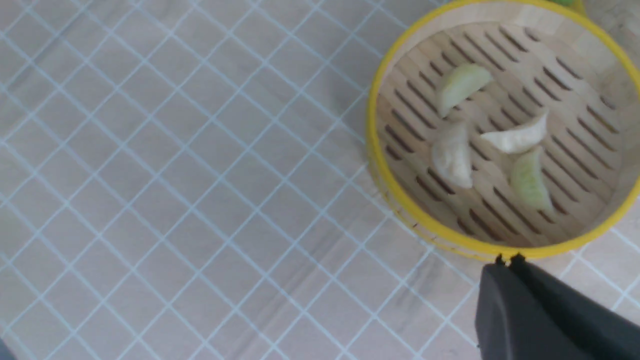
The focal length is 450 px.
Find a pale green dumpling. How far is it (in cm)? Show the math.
Pixel: (527, 184)
Edge pixels: (524, 153), (533, 207)
Span in the image = √((533 − 524)² + (207 − 153)²) = 55 px
Actual span ≈ 4.7 cm
Distance from the camera = focal length × actual span ÷ span in the image = 450 × 4.7 ÷ 55 = 38.5 cm
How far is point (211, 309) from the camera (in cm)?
42.0
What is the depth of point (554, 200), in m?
0.381
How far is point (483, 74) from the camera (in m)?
0.406
